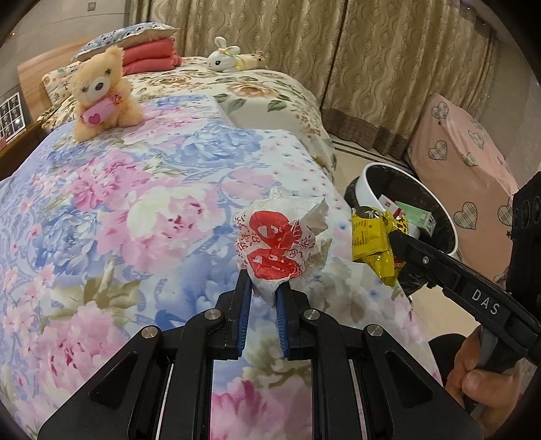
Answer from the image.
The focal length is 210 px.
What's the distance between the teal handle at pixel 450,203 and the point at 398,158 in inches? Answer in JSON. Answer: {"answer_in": null}
